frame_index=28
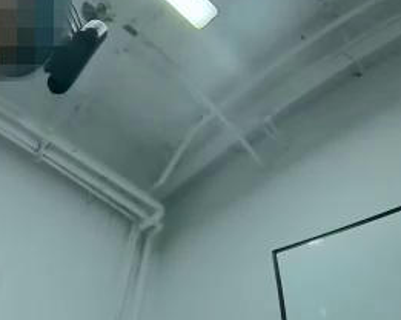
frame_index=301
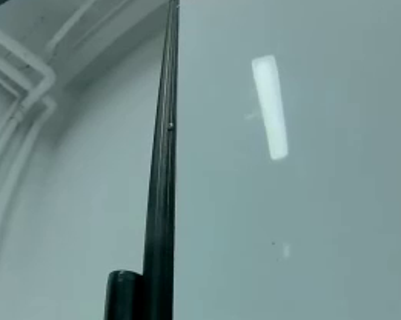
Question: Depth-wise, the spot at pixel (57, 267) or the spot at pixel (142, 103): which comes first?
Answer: spot at pixel (57, 267)

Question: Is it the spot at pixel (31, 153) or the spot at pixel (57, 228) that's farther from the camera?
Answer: spot at pixel (31, 153)

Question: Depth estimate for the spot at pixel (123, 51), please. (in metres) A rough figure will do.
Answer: 2.0

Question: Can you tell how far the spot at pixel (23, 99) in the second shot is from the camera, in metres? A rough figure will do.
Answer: 1.5

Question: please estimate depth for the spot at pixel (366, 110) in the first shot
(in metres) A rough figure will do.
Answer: 1.7

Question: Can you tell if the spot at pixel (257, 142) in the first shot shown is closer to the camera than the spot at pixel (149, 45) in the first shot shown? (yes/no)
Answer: no

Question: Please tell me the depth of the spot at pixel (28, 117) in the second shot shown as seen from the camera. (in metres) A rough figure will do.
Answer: 1.6

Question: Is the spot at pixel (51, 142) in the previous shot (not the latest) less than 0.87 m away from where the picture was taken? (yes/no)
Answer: no

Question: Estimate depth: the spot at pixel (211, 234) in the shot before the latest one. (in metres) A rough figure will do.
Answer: 1.9

